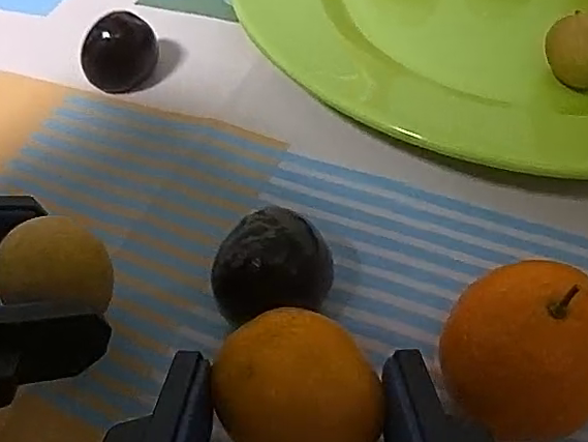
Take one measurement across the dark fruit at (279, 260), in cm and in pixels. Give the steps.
Physical size ≈ 2.8 cm
Edge pixels: (210, 273), (328, 251)
Apparent size = sqrt((328 - 210)^2 + (273 - 251)^2) = 120 px
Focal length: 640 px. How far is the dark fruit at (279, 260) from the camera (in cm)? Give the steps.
Distance = focal length * physical size / apparent size = 640 * 2.8 / 120 = 14.9 cm
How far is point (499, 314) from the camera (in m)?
0.12
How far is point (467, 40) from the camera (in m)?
0.22
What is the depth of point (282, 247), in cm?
14.0
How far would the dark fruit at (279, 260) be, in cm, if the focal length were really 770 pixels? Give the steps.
Distance = focal length * physical size / apparent size = 770 * 2.8 / 120 = 18.0 cm
